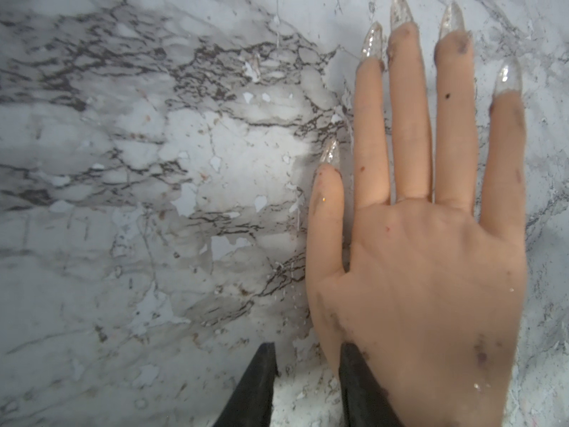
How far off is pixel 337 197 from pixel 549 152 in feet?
0.91

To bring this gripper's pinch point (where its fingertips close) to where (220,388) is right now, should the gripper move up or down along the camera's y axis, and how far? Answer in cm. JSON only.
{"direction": "down", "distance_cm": 1.7}

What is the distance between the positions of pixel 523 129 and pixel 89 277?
0.18 m

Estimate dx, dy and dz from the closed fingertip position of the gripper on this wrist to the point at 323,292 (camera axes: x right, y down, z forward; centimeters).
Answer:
(0.8, -2.0, 0.9)

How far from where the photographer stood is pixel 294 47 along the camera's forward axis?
12.7 centimetres

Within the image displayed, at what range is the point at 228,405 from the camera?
0.06 metres

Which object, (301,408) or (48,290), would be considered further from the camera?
(301,408)

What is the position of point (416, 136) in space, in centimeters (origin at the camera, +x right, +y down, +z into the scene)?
(5.9, -3.2, 10.2)

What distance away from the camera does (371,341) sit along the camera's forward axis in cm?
9.1

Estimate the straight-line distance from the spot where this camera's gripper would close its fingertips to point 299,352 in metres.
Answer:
0.02

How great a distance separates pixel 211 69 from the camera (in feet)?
0.37

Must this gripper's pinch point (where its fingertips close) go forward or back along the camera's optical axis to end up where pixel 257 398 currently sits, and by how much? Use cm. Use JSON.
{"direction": "back", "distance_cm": 2.7}

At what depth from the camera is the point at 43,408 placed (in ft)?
0.28

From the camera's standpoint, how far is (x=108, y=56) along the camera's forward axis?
0.324 ft

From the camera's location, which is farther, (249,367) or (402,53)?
(402,53)

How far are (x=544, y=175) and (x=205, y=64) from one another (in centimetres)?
31.2

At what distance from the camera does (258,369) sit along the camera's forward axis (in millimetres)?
78

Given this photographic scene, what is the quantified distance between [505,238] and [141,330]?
0.14m

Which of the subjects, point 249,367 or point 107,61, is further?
point 107,61

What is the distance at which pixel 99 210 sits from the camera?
0.09 m

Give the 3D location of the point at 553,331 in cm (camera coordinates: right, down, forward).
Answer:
(25.7, 10.5, 20.2)

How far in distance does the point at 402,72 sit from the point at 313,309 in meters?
0.11

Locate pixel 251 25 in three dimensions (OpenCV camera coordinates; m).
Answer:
(-0.015, -0.085, 0.120)

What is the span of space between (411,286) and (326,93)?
0.334 feet

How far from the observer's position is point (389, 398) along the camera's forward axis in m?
0.08
